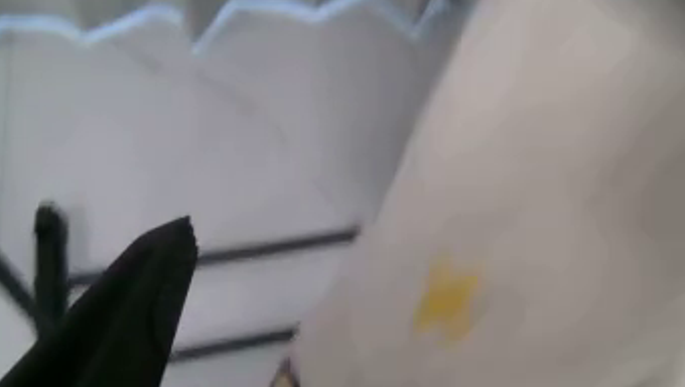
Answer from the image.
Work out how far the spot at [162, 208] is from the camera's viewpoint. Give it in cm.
Somewhere near 101.7 cm.
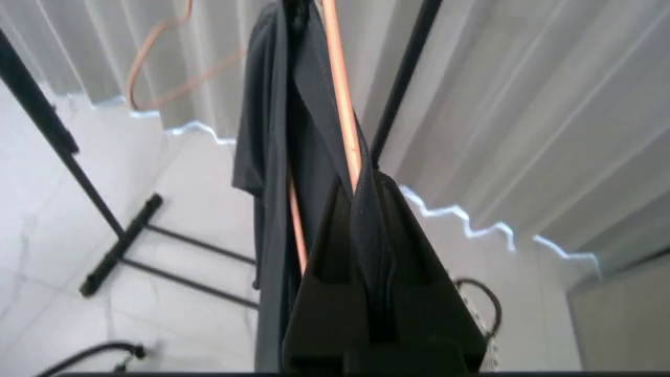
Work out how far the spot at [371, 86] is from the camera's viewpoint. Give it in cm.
Somewhere near 107.4 cm.
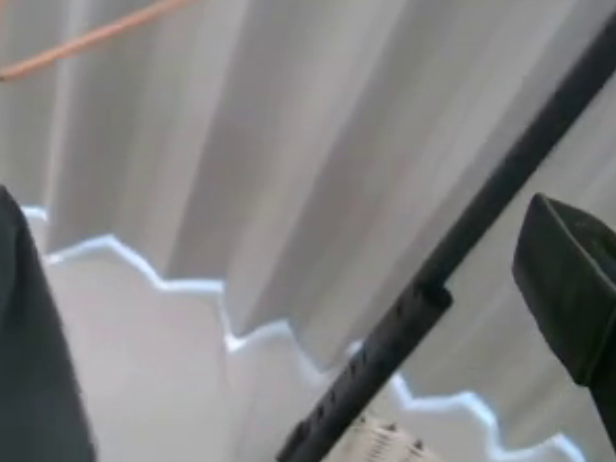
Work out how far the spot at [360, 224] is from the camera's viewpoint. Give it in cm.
Somewhere near 115.7 cm.
